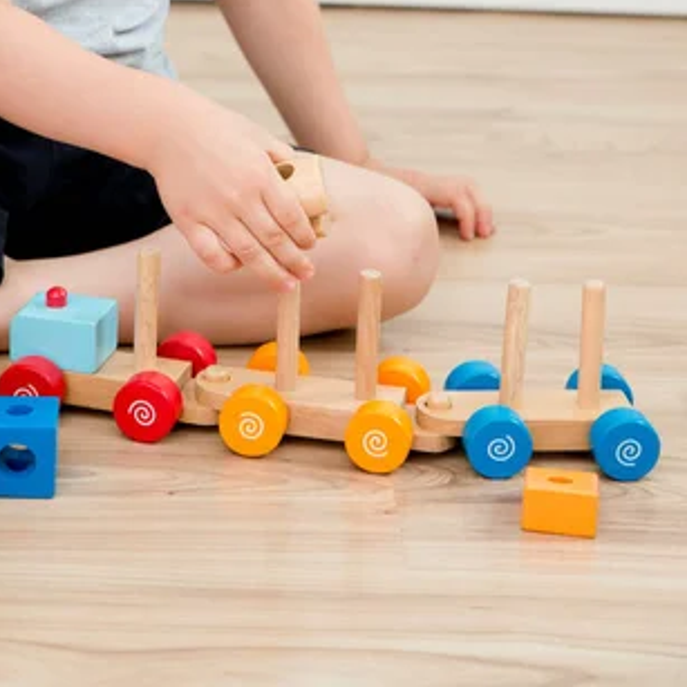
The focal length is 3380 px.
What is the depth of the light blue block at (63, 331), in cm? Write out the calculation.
Endpoints: (8, 331), (118, 331)
Real span ≈ 5.9 cm
Apparent span = 118 - 8 = 110 px
Distance = focal length × real span / apparent span = 3380 × 5.9 / 110 = 181.3 cm
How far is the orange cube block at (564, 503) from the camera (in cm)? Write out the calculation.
Endpoints: (521, 503), (599, 503)
Real span ≈ 3.9 cm
Apparent span = 599 - 521 = 78 px
Distance = focal length × real span / apparent span = 3380 × 3.9 / 78 = 169.0 cm
